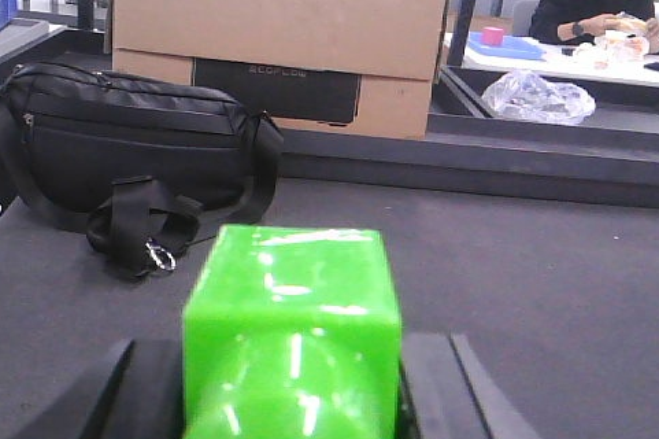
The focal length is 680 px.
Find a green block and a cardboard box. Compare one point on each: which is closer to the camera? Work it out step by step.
Green block: at (292, 317), depth ≈ 9.1 cm
Cardboard box: at (332, 52), depth ≈ 92.9 cm
Depths: 9.1 < 92.9
Closer: green block
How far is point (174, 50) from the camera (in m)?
0.917
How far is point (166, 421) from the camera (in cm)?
9.1
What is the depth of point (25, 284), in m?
0.677
